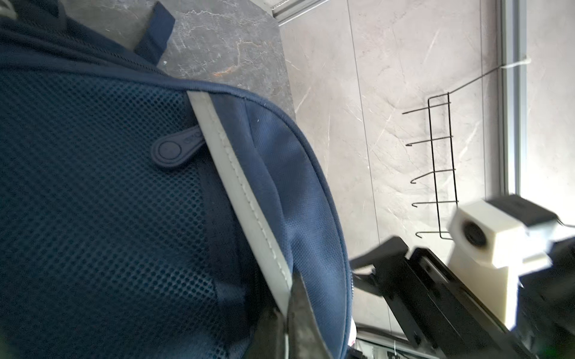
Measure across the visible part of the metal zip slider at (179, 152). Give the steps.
Actual size ~ 1.4 cm
Edge pixels: (172, 133), (183, 163)
Apparent size = sqrt((183 - 172)**2 + (163 - 133)**2) = 32 px
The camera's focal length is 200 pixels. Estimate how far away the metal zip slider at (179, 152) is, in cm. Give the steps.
Distance from the camera = focal length * actual size / apparent size = 200 * 1.4 / 32 = 8.8 cm
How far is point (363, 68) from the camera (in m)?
0.533
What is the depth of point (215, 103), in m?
0.095
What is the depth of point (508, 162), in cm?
45.4
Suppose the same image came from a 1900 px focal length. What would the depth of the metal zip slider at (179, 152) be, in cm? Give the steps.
Distance from the camera = focal length * actual size / apparent size = 1900 * 1.4 / 32 = 83.1 cm
